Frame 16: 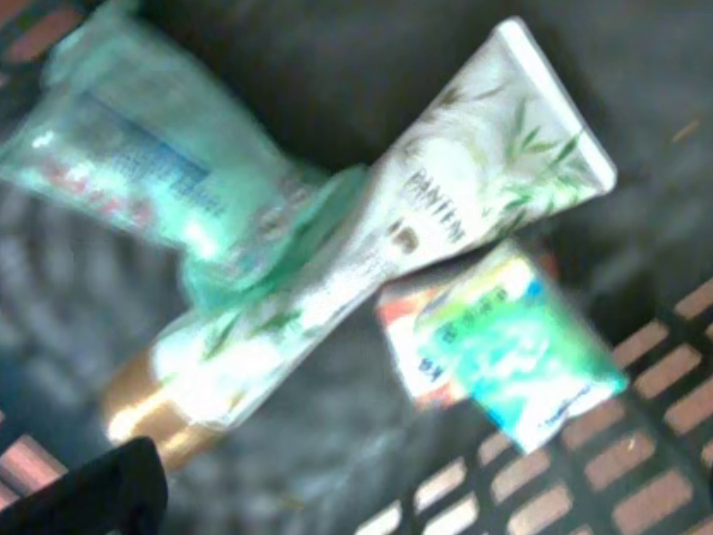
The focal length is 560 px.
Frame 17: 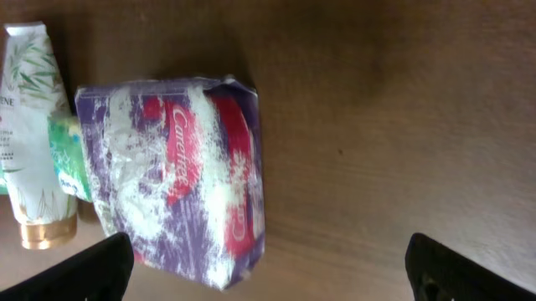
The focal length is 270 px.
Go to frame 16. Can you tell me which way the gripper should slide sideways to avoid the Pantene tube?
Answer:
left
